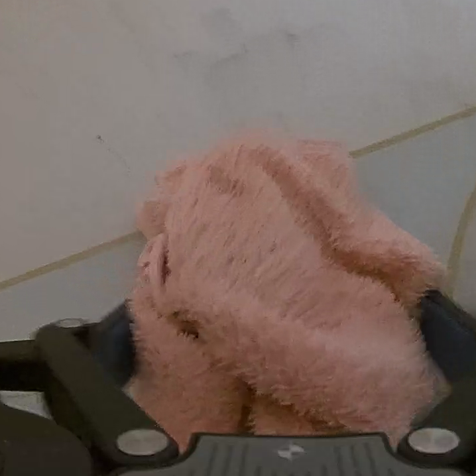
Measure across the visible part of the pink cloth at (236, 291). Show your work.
Actual size ~ 7.2 cm
Opposite edges: (135, 290), (421, 294)
Apparent size = sqrt((421 - 135)**2 + (294 - 290)**2) = 286 px
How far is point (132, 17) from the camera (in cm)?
30.2
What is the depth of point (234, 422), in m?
0.104
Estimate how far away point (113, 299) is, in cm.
18.0
